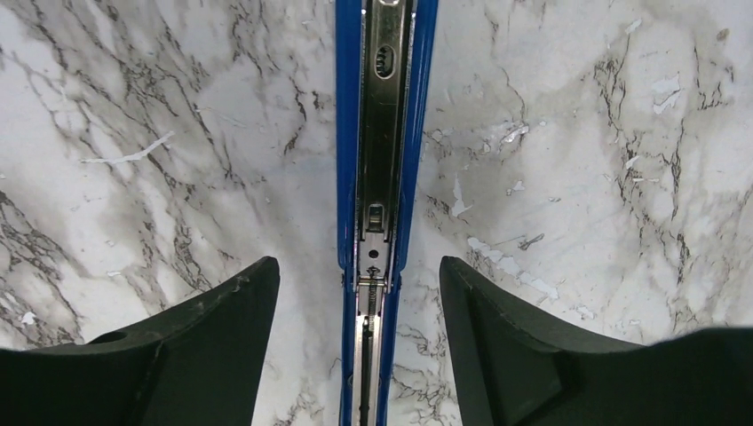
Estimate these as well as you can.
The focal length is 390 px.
1. How far ahead along the tool axis is the thin white scrap at [505, 264] from the TCP in cm? Roughly is fine. Say it as you would aloud.
two centimetres
2. gripper has to go right for the thin white scrap at [505, 264]? Yes or no?
yes
